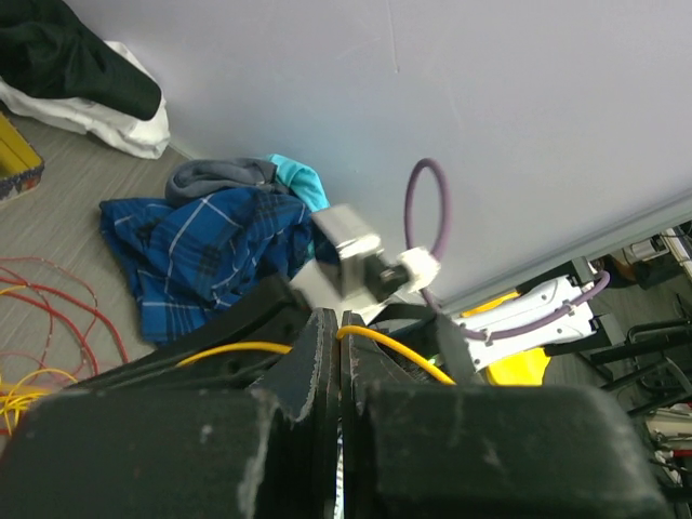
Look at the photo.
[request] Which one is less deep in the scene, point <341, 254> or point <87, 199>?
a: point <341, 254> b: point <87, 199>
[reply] a
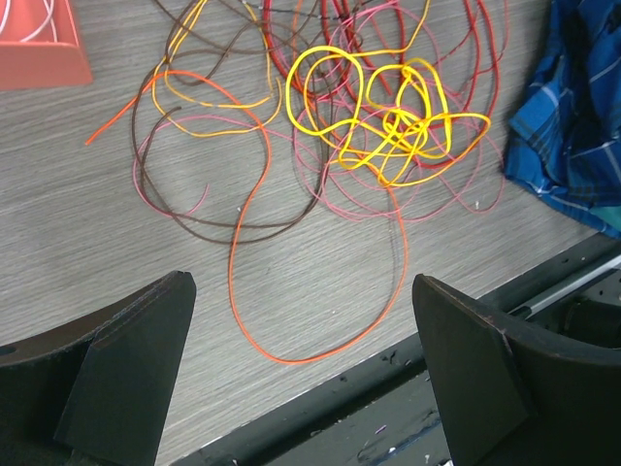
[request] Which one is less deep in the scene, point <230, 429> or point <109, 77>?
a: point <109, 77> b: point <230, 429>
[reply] a
